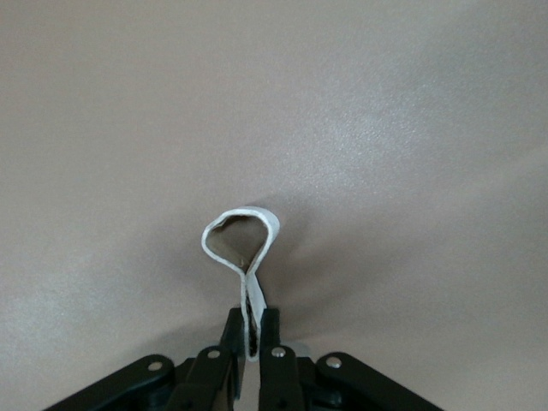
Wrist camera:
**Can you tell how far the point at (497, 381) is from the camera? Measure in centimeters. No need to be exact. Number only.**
15

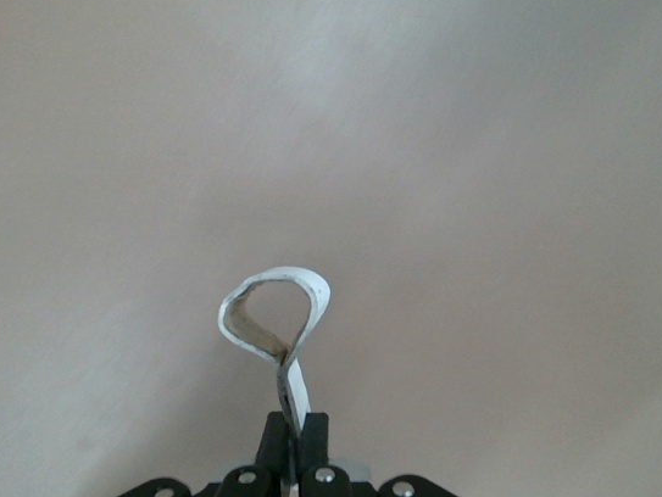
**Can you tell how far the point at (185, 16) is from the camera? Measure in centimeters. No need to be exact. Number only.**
29

